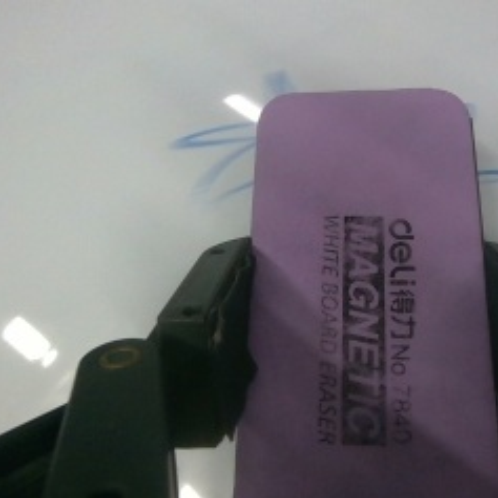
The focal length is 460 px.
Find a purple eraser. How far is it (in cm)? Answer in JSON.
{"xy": [370, 423], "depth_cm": 7.9}
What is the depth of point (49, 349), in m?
0.126
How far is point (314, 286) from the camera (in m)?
0.086
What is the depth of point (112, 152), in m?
0.142
